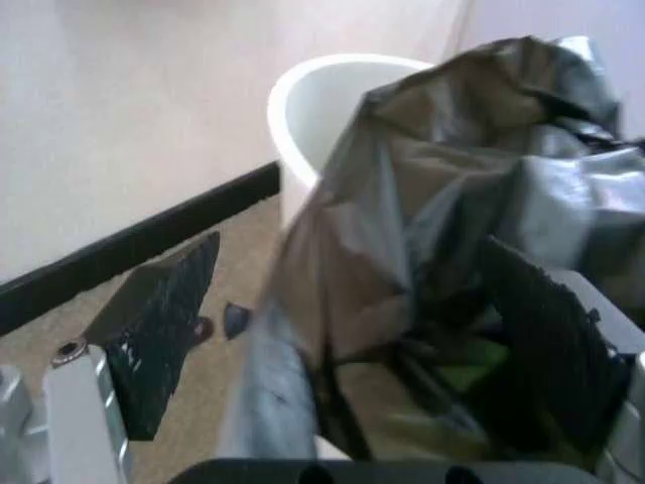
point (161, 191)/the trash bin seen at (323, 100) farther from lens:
Point (161, 191).
